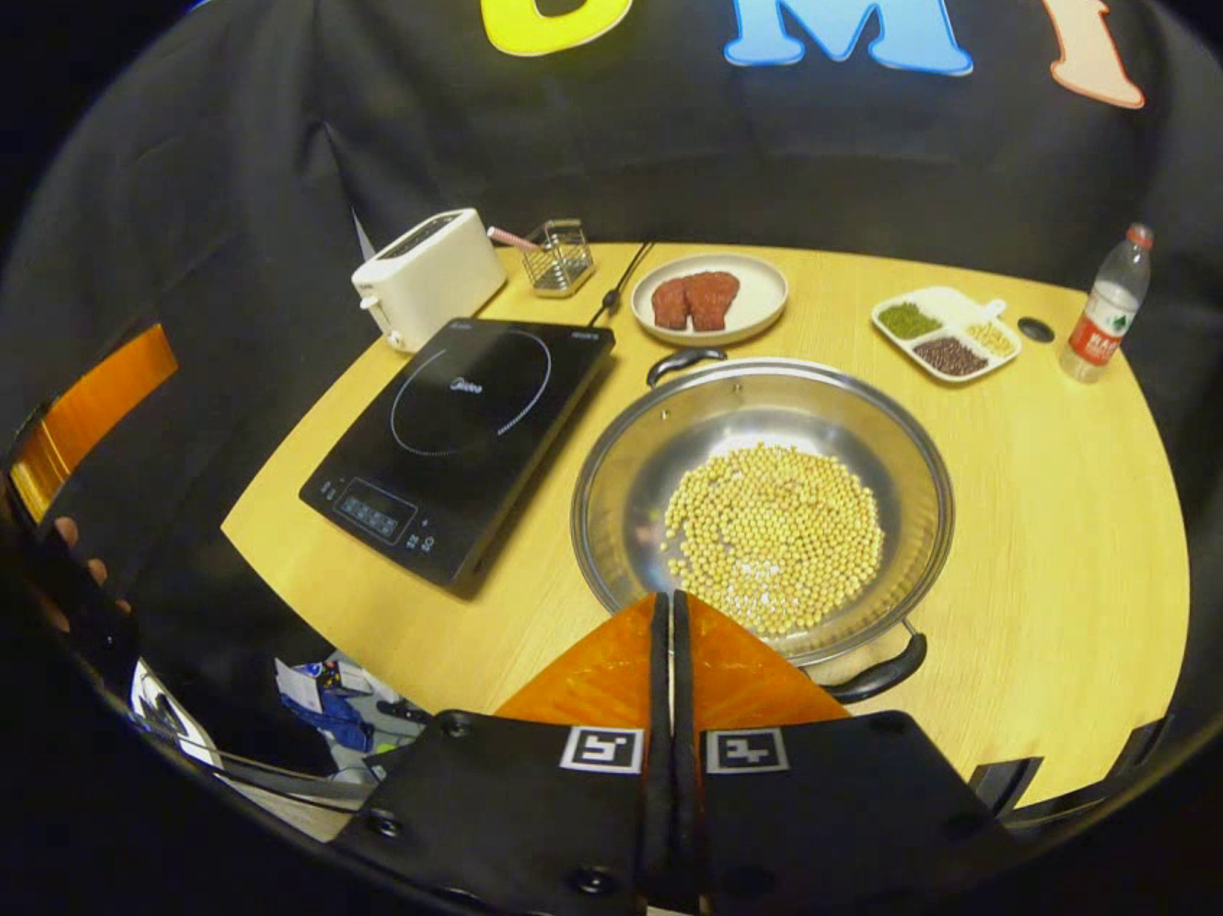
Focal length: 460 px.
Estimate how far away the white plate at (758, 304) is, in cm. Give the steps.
Actual span ~ 20.5 cm
Edges: (631, 299), (785, 299)
Apparent span = 785 - 631 = 154 px
Depth = focal length * actual span / apparent span = 460 * 20.5 / 154 = 61.2 cm
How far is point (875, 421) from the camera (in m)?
0.37
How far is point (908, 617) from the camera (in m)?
0.29
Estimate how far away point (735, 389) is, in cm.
40.7
